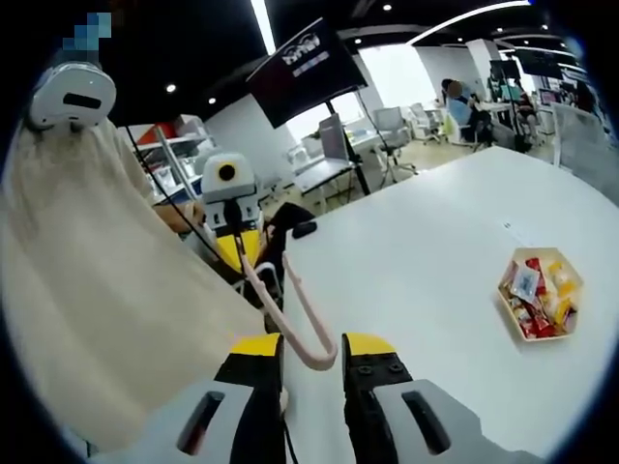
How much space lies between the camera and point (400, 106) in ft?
12.52

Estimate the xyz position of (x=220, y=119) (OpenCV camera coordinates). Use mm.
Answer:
(-2146, -2746, 3745)

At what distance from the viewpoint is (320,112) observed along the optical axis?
154.95 inches

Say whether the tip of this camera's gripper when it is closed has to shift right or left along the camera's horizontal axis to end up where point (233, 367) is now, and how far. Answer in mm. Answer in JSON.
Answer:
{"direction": "left", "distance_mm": 43}

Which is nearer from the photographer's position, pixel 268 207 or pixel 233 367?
pixel 233 367

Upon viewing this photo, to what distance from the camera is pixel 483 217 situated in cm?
40.3

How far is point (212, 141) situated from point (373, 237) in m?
3.59

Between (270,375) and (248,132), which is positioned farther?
(248,132)

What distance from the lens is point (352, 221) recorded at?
67.4 centimetres

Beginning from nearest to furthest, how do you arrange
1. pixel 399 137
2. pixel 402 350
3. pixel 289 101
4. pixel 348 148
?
1. pixel 402 350
2. pixel 289 101
3. pixel 348 148
4. pixel 399 137

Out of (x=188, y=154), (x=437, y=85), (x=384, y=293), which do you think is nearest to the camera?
(x=384, y=293)

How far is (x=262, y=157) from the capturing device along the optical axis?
425.8 centimetres

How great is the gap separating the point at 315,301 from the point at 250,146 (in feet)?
14.91

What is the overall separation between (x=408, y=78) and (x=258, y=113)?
12.247ft

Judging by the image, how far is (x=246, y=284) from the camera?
939mm

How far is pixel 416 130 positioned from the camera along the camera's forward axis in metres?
3.78

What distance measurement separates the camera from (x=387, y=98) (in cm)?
377.2

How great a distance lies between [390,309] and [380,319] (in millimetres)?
26

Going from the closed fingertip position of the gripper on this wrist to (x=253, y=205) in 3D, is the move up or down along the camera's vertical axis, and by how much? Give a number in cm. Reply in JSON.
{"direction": "up", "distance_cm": 10.1}

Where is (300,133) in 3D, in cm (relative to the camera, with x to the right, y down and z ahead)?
(-30.0, -235.2, 413.8)

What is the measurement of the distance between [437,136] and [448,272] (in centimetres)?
436.4

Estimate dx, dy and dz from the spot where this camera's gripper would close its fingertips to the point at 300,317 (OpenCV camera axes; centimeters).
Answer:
(-4.1, 11.8, 30.0)

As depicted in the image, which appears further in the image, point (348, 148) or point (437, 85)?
point (437, 85)

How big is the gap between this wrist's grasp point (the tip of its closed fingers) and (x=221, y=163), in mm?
232

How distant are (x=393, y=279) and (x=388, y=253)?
3.52 inches

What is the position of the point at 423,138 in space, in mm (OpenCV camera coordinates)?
(2425, -2228, 3671)

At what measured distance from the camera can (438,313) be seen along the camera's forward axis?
11.45 inches
